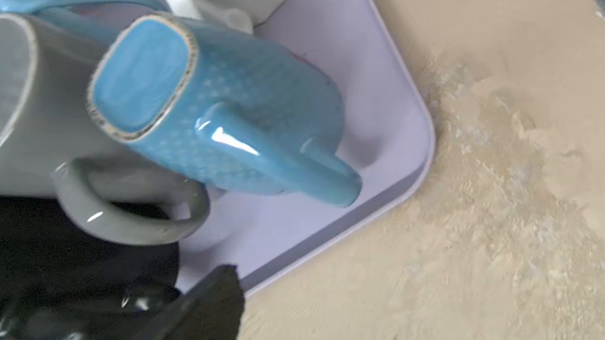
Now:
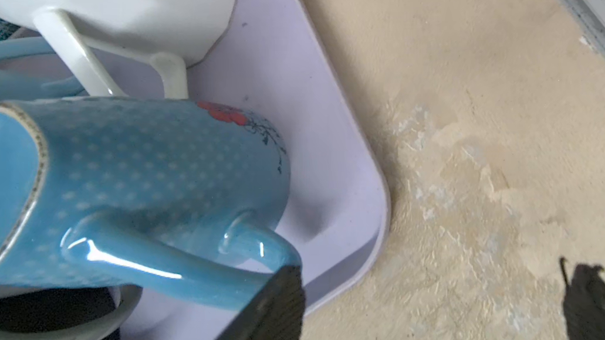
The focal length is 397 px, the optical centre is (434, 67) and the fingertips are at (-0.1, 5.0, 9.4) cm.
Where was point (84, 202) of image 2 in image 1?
[216, 91]
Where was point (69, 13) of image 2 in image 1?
out of view
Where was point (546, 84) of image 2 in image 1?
[568, 48]
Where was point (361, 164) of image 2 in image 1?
[410, 107]
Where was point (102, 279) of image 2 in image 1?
[217, 161]
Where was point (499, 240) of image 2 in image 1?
[527, 169]
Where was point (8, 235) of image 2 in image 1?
[164, 105]
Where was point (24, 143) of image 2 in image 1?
[174, 41]
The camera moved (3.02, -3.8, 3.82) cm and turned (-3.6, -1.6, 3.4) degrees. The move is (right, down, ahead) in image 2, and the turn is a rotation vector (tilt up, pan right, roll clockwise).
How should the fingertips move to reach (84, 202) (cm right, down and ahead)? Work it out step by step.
Match in image 1: (216, 91)
Lens distortion: small
With the camera's turn undone = (216, 91) rotated by (3.6, 1.6, -3.4) degrees = (232, 78)
Parallax in x = 232 - 84 = 148 px
Pixels from centre = 232 - 434 = -202 px
Depth = (focal length * move right - pixels from centre * move ahead) / parallax = (397 * 3.02 - (-202) * 3.82) / 148 = (1198.94 - (-771.64)) / 148 = 1970.58 / 148 = 13.3 cm
Right of the camera ~ -11.8 cm
Down from the camera ~ 4.3 cm
Offset = (right, down, depth) - fingertips = (-11.8, 4.3, 13.3) - (-0.1, 5.0, 9.4) = (-11.7, -0.7, 3.9) cm
Between the fingers? no
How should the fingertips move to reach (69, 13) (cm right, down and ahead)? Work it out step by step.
Match in image 1: out of view, so can't triangulate
Estimated depth ~ 18.7 cm
Right of the camera ~ -17.3 cm
Down from the camera ~ -2.4 cm
Offset = (right, down, depth) - fingertips = (-17.3, -2.4, 18.7) - (-0.1, 5.0, 9.4) = (-17.2, -7.4, 9.3) cm
Between the fingers? no
